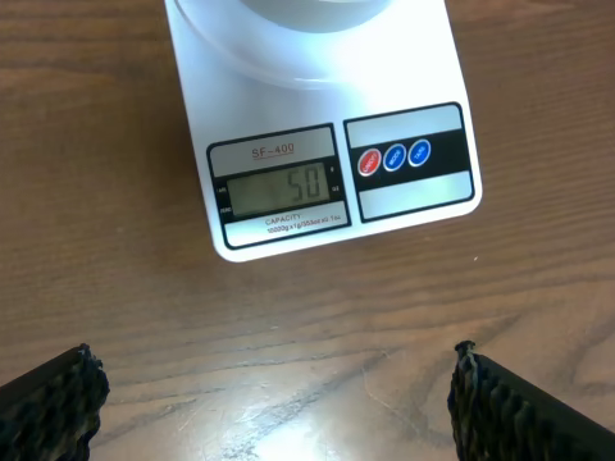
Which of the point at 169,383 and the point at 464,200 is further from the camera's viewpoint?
the point at 464,200

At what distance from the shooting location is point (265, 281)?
228mm

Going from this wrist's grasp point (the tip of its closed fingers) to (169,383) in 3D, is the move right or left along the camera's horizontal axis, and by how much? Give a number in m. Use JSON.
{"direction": "left", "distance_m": 0.066}

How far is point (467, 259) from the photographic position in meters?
0.250

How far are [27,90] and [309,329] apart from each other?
0.662 ft

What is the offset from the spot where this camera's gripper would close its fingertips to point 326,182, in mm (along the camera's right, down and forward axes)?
(16, -59, 126)

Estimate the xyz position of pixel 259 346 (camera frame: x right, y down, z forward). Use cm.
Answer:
(-2.6, 6.3, 22.5)

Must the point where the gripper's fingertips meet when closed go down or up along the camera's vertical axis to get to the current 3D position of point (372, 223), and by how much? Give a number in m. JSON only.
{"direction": "up", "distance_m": 0.038}

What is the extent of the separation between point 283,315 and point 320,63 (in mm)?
134

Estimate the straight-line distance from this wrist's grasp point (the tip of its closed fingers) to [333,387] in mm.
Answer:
147

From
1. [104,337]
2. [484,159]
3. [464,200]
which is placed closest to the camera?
[104,337]

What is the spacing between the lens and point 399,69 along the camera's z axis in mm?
227

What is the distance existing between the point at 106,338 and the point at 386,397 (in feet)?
0.509

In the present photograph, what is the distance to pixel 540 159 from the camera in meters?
0.263

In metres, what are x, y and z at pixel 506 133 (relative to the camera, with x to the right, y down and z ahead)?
(0.121, -0.059, 0.261)

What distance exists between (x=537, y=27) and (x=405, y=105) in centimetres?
11.9

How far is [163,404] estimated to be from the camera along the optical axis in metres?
0.214

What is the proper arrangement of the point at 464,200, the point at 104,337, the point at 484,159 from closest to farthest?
the point at 104,337
the point at 464,200
the point at 484,159

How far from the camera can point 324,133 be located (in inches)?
8.63

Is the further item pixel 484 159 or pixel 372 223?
pixel 484 159

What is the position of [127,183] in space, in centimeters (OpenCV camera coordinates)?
(-9.8, -2.5, 22.0)

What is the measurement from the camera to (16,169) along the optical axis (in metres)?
0.210

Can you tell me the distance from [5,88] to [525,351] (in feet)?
1.078

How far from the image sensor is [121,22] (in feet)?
0.743

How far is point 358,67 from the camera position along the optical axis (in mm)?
216
